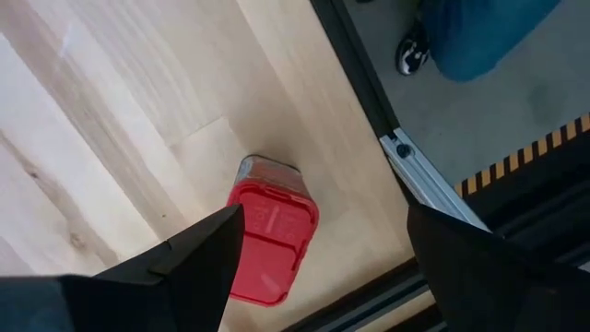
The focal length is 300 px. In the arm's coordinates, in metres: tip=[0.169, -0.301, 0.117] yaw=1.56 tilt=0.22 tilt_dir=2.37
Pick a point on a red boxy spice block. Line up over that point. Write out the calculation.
Red boxy spice block: pixel (269, 190)
Where the gripper would land: (301, 185)
Offset right in the picture ~ -0.017 m
Offset up in the picture ~ 0.001 m
Picture right, in the arm's axes = (cos(yaw), sin(yaw)) = (cos(1.56), sin(1.56)) = (0.011, 1.000)
Picture up, in the arm's axes = (-sin(yaw), cos(yaw)) = (-1.000, 0.011)
Move = offset right * picture right + offset up * picture up = -0.017 * (0.011, 1.000) + 0.001 * (-1.000, 0.011) = (-0.001, -0.017) m
New position = tip + move = (0.169, -0.301) + (-0.001, -0.017) = (0.168, -0.318) m
Length of the move = sqrt((-0.001)**2 + (-0.017)**2) = 0.017 m
Lined up to begin with (within 0.02 m)? 0.017 < 0.02, so yes
